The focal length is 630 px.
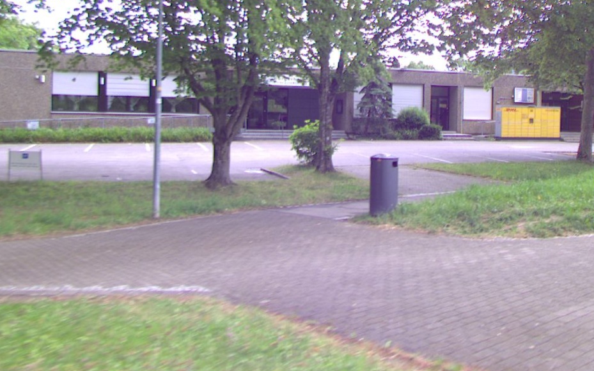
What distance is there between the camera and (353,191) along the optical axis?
1532cm

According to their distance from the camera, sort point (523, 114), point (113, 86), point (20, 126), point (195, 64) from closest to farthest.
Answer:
point (195, 64) → point (20, 126) → point (113, 86) → point (523, 114)

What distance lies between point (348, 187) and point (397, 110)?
2415 cm

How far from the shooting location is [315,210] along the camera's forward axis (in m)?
11.9

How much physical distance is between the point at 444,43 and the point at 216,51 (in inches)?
279

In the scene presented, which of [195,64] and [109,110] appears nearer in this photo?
[195,64]

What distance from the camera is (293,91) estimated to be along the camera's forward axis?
4003cm

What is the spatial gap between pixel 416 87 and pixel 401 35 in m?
21.1

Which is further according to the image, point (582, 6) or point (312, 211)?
point (582, 6)

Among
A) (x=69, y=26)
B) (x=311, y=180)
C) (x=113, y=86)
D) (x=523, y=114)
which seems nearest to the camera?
(x=69, y=26)

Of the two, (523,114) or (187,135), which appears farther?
(523,114)

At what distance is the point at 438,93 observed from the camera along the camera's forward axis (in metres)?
40.8

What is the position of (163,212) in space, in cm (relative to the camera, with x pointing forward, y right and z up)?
(1156, -232, -43)

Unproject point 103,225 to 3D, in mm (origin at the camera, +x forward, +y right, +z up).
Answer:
(10499, -3016, -572)

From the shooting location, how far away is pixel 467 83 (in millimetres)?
40136

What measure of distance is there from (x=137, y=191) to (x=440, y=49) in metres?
8.98

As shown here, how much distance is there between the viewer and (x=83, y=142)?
3200cm

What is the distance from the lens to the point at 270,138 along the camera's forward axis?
35.7 m

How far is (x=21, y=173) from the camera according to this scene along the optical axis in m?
19.3

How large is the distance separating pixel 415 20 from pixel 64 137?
19.7m

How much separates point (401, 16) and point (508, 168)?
6424 millimetres

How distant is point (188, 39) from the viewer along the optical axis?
13510 mm

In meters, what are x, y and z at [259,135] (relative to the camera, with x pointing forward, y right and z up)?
(36.39, -2.09, 2.80)
